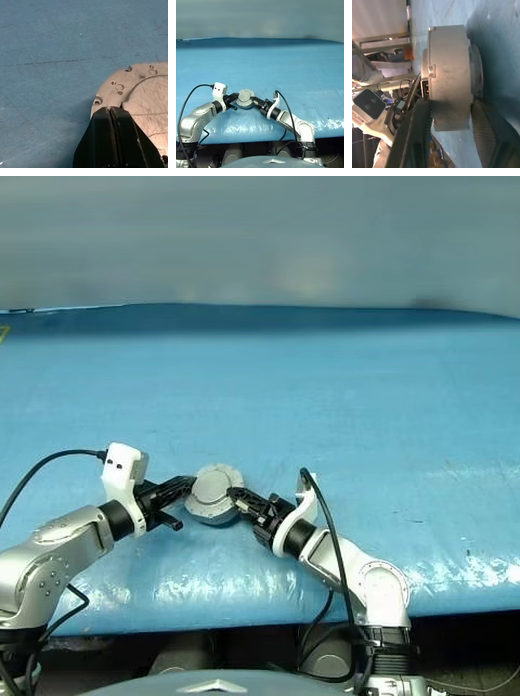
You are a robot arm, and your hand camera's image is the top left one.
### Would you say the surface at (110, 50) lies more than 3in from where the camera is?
Yes

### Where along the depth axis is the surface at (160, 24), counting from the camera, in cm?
22.8cm

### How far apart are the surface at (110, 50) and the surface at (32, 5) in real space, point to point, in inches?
3.5in

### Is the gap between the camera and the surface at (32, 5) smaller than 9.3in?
Yes

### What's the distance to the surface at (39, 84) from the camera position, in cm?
13.9cm

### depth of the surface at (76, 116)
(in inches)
5.2in

